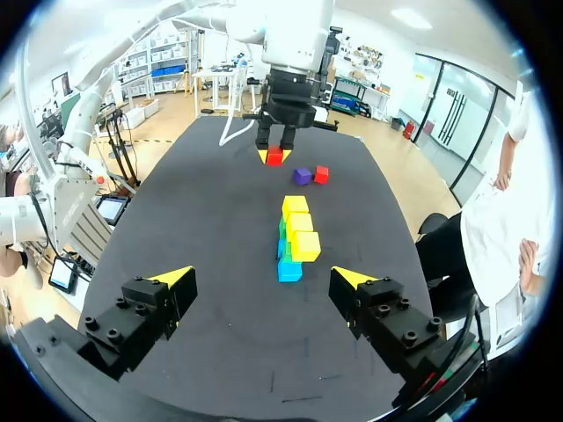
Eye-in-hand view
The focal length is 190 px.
Query: Which is nearest the camera out of the spot at pixel (180, 194) and the spot at pixel (275, 270)? Tell me briefly.
Result: The spot at pixel (275, 270), it seems.
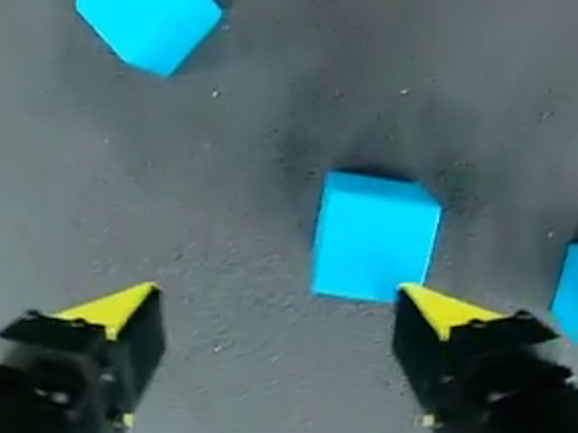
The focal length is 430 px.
Query: Which is nearest the camera out of the blue cube at (375, 232) and the spot at pixel (158, 196)? Tell me briefly.
Result: The blue cube at (375, 232), it seems.
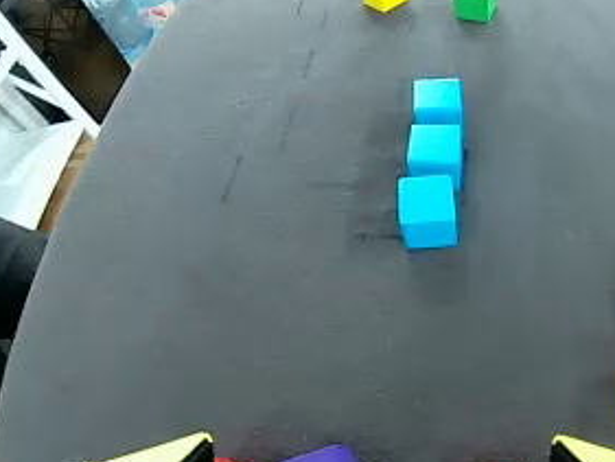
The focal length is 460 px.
Query: Which is nearest the camera out of the spot at pixel (539, 276) and the spot at pixel (303, 220)? Tell me briefly.
Result: The spot at pixel (539, 276), it seems.
